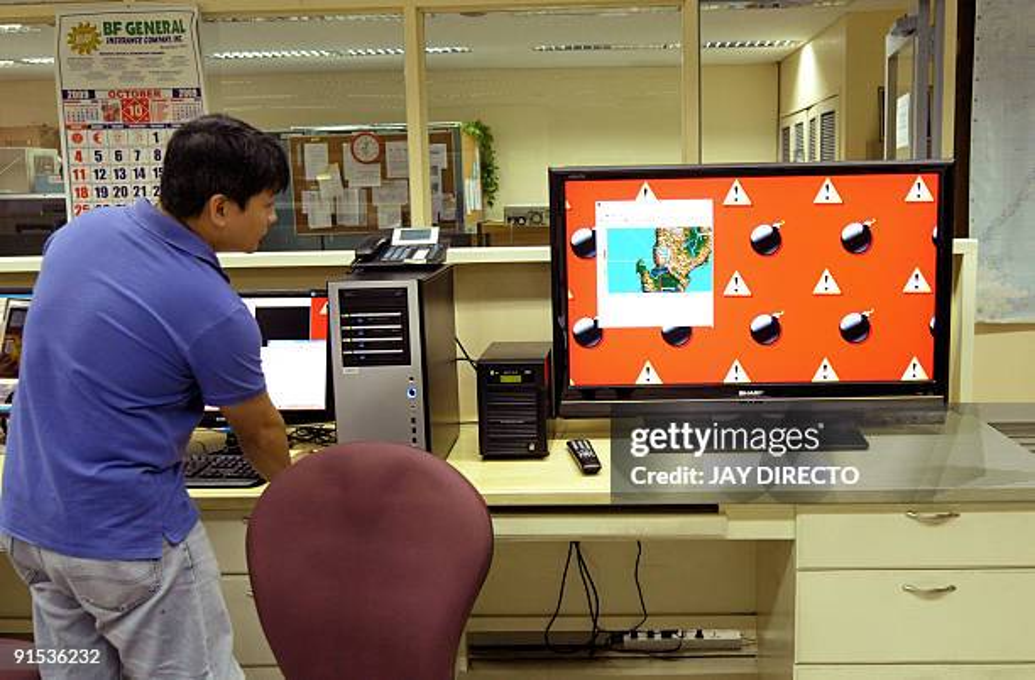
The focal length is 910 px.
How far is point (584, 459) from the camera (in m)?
1.772
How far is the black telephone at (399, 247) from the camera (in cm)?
189.0
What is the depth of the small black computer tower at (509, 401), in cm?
179.9
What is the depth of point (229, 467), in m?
1.730
